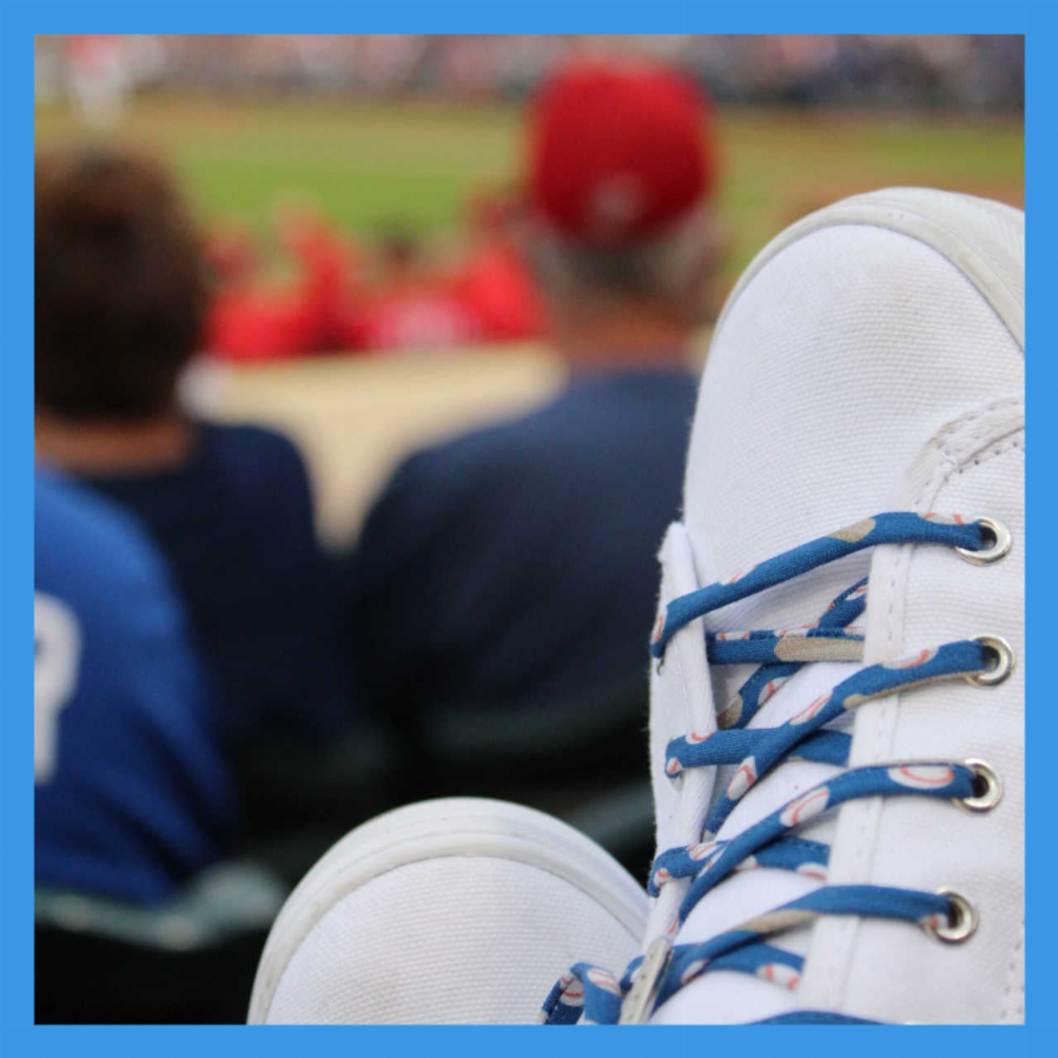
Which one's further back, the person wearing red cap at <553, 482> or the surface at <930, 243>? The person wearing red cap at <553, 482>.
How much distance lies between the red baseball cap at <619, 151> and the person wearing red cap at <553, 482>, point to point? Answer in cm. 33 centimetres.
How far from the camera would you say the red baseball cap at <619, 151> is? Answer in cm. 187 centimetres.
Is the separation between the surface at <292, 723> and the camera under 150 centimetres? No.
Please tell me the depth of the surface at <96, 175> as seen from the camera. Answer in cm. 187 centimetres.
